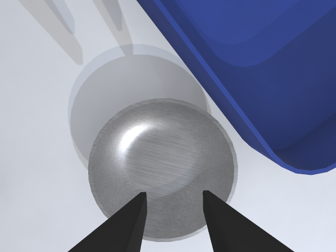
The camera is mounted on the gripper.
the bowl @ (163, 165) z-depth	19.8 cm
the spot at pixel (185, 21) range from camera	18.2 cm
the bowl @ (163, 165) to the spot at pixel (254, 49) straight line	12.3 cm
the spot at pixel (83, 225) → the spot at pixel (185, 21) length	20.1 cm
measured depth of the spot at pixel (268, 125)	19.5 cm
